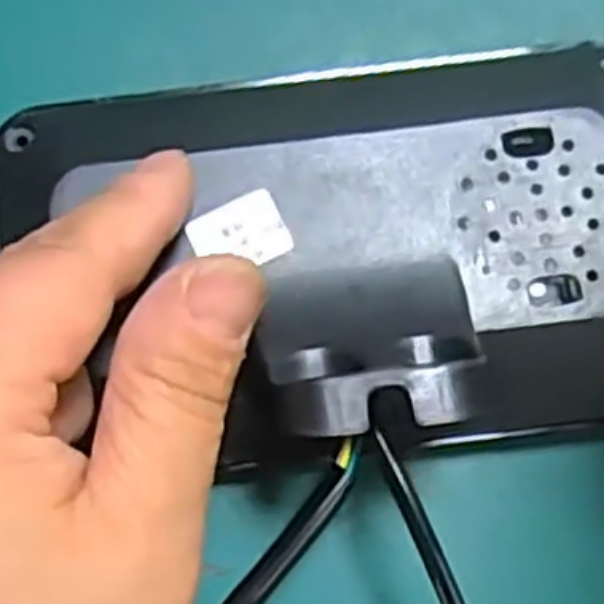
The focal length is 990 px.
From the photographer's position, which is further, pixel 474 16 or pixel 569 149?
pixel 474 16

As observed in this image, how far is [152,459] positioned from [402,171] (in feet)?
0.299

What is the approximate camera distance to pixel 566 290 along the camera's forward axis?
0.719 feet

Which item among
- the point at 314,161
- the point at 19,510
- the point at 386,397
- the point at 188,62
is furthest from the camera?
the point at 188,62

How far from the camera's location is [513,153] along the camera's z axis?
8.87 inches

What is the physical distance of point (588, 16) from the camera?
0.831ft

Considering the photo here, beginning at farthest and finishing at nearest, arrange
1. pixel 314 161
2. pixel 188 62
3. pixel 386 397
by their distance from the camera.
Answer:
pixel 188 62, pixel 314 161, pixel 386 397

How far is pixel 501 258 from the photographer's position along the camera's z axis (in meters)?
0.220

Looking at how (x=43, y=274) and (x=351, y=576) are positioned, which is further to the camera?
(x=351, y=576)

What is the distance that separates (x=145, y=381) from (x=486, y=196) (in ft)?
0.300

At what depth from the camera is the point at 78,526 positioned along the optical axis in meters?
0.160

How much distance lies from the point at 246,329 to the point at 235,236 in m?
0.040

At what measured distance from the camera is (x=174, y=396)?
17.4 centimetres

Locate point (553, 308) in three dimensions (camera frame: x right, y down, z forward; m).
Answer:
(0.054, 0.002, 0.218)

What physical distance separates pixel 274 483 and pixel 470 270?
0.068 m

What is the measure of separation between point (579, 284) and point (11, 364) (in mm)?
123

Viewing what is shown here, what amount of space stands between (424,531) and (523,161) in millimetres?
85

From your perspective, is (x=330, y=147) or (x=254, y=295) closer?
(x=254, y=295)

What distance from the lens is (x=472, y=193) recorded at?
223 mm

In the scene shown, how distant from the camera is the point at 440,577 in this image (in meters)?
0.199

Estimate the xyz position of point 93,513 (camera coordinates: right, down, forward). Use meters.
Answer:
(-0.035, 0.036, 0.164)

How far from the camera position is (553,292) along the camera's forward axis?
218mm

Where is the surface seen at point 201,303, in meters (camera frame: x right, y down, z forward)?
(-0.018, 0.000, 0.177)
